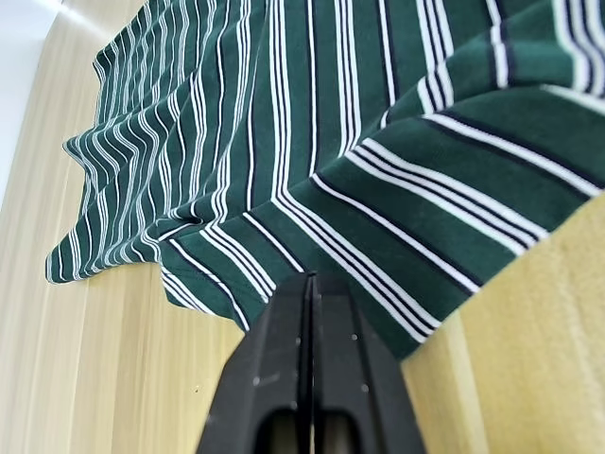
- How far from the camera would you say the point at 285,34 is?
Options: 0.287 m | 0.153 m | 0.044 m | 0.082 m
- 0.153 m
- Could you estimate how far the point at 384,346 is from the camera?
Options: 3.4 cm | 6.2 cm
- 6.2 cm
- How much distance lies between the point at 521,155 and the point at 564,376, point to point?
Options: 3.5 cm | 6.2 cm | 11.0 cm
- 6.2 cm
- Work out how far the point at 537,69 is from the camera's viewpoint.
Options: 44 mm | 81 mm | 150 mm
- 81 mm
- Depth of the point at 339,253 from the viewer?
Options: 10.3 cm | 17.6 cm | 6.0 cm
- 10.3 cm
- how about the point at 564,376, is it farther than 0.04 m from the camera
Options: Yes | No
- Yes
